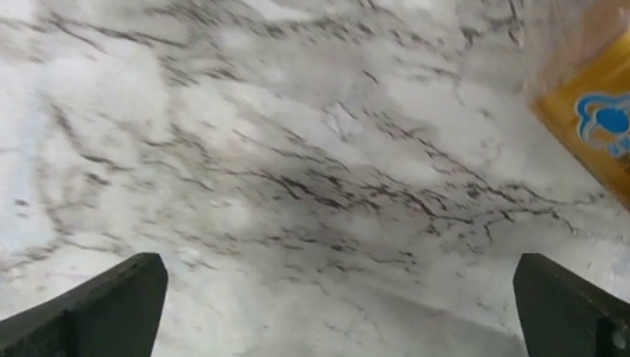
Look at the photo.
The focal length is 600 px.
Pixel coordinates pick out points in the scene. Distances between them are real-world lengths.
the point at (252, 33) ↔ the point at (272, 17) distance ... 0.8cm
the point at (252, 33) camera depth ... 17.5cm
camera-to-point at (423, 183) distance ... 17.4cm
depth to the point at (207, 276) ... 19.9cm
